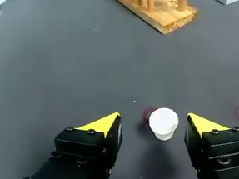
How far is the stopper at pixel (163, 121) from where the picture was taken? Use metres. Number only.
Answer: 0.126
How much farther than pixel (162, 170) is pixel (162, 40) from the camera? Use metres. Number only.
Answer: 0.088
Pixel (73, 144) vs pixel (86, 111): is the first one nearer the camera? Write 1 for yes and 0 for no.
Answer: 1
